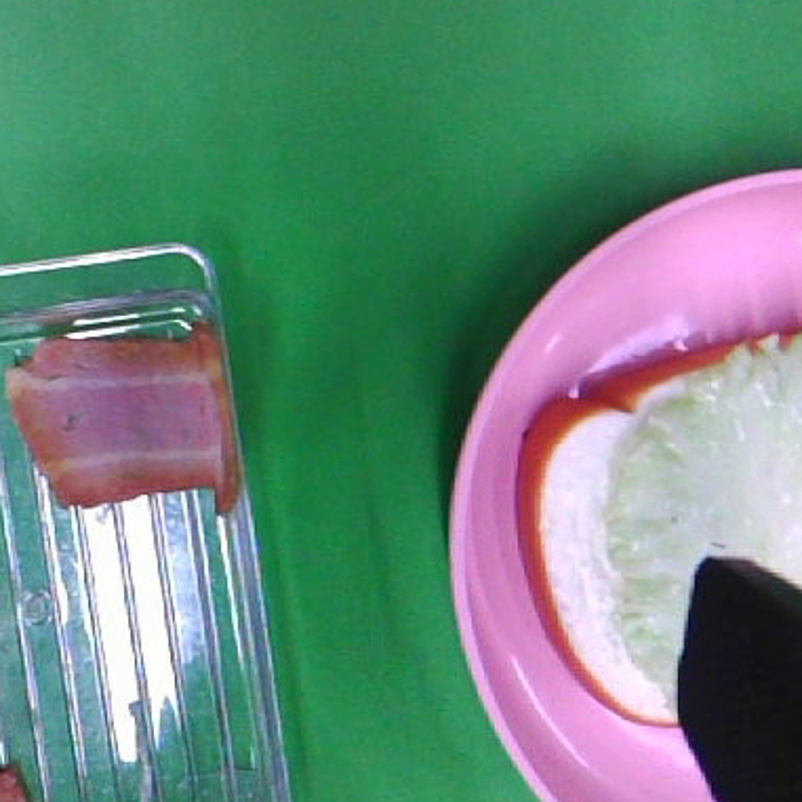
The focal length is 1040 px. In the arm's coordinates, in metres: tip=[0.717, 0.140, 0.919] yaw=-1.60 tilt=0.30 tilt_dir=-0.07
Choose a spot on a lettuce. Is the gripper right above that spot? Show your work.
Lettuce: pixel (773, 476)
Where the gripper would land: (241, 433)
Offset right in the picture ≈ 0.145 m
Offset up in the picture ≈ -0.007 m
Picture right, in the arm's axes = (cos(yaw), sin(yaw)) = (cos(-1.60), sin(-1.60)) = (-0.029, -1.000)
Picture up, in the arm's axes = (-sin(yaw), cos(yaw)) = (1.000, -0.029)
Move = offset right × picture right + offset up × picture up = 0.145 × (-0.029, -1.000) + (-0.007) × (1.000, -0.029) = (-0.011, -0.145) m
New position = tip + move = (0.717, 0.140) + (-0.011, -0.145) = (0.706, -0.005) m
Distance to move = √((-0.011)² + (-0.145)²) = 0.145 m
Lined up (within 0.02 m)? 0.145 ≥ 0.02, so no
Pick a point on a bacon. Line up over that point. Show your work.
Bacon: pixel (125, 417)
Where the gripper would land: (241, 433)
Offset right in the picture ≈ -0.034 m
Offset up in the picture ≈ 0.003 m
Picture right, in the arm's axes = (cos(yaw), sin(yaw)) = (cos(-1.60), sin(-1.60)) = (-0.029, -1.000)
Picture up, in the arm's axes = (-sin(yaw), cos(yaw)) = (1.000, -0.029)
Move = offset right × picture right + offset up × picture up = -0.034 × (-0.029, -1.000) + 0.003 × (1.000, -0.029) = (0.004, 0.034) m
New position = tip + move = (0.717, 0.140) + (0.004, 0.034) = (0.721, 0.174) m
Distance to move = √(0.004² + 0.034²) = 0.034 m
Lined up before the move (within 0.02 m)? 0.034 ≥ 0.02, so no
